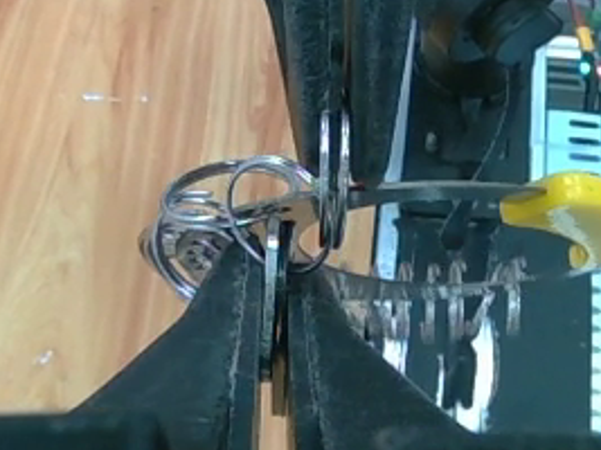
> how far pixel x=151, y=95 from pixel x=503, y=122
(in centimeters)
21.0 centimeters
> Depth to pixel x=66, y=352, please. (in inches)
19.0 inches
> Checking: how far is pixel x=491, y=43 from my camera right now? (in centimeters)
40.2 centimeters
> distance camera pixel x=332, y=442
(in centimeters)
7.3 centimeters
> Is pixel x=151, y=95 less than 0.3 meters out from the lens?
No
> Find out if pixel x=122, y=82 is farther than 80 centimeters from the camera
No
